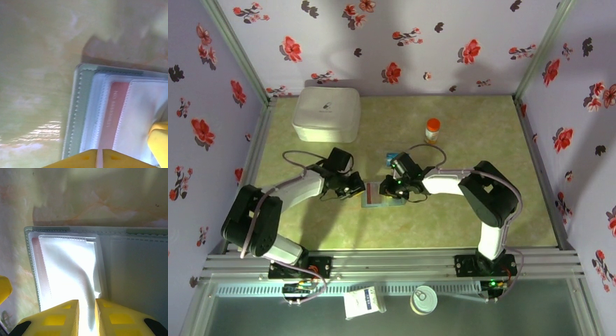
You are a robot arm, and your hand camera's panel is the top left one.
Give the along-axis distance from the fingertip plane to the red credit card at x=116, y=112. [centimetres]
3.2 cm

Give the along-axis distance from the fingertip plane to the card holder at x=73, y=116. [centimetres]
2.1 cm

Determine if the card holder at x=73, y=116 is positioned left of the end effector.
yes

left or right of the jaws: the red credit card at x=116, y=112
right

